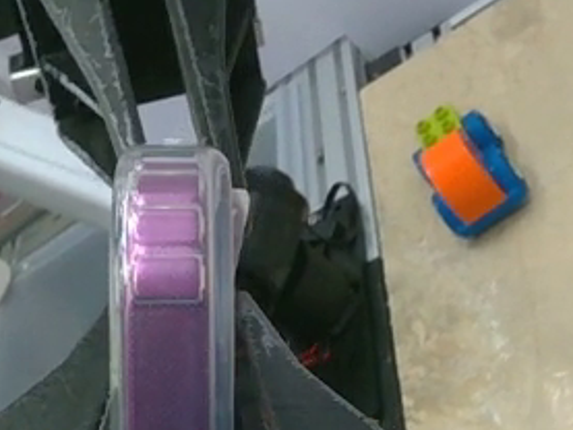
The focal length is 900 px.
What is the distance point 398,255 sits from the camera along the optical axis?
66.8 cm

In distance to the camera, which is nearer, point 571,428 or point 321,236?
point 571,428

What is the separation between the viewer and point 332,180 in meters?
0.761

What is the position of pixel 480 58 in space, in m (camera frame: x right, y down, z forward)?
(0.151, -0.124, 0.726)

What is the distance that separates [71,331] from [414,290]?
0.419 meters

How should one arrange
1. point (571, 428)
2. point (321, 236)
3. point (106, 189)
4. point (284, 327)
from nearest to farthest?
point (571, 428), point (106, 189), point (284, 327), point (321, 236)

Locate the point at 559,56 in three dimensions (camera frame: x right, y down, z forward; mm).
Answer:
(195, -115, 669)

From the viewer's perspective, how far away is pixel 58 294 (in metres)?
0.969

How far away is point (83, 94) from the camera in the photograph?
0.241m

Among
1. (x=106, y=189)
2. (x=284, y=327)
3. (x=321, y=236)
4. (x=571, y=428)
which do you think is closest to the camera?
(x=571, y=428)

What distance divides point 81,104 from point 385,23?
635 mm

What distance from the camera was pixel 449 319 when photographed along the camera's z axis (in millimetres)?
606

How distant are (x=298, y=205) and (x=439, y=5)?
0.329 metres

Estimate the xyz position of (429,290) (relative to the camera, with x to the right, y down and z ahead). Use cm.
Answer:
(9.6, 5.1, 63.2)

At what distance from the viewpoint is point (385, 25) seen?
2.805 feet

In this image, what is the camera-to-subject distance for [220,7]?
0.219 m

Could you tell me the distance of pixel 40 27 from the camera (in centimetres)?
24.7

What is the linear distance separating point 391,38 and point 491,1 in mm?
109

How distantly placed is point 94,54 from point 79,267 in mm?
786

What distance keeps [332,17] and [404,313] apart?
0.337 m

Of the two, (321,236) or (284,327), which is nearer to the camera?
(284,327)

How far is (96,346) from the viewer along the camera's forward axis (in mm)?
128
